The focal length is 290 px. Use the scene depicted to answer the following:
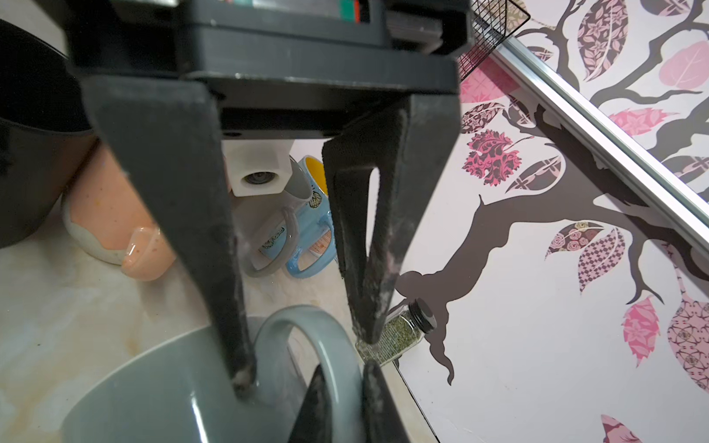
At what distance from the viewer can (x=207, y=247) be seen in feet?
0.214

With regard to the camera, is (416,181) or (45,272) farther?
(45,272)

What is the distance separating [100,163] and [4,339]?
4.02 inches

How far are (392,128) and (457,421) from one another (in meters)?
0.523

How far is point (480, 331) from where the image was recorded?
47.7cm

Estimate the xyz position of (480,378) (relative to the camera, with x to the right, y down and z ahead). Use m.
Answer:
(0.195, 0.226, 0.470)

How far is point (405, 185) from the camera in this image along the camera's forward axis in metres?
0.083

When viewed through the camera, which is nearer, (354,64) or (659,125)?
(354,64)

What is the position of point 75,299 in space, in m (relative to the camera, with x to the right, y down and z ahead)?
(-0.186, 0.048, 0.192)

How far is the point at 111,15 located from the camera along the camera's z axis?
6.0 cm

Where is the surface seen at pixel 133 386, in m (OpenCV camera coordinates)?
(-0.067, 0.047, 0.089)

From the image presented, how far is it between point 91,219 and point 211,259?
0.618 feet

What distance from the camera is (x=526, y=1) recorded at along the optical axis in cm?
46.2

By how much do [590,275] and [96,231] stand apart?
1.830ft

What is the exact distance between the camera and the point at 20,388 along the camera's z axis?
6.00 inches

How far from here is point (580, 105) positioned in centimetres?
39.8

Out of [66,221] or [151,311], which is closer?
[66,221]

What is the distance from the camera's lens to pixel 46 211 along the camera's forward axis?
18.4 centimetres

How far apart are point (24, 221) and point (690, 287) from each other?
0.656m

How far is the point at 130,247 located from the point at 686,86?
62.8 cm

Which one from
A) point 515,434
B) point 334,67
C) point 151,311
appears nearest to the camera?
point 334,67

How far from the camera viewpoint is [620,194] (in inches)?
16.16

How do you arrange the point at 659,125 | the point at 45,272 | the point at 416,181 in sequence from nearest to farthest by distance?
the point at 416,181, the point at 45,272, the point at 659,125
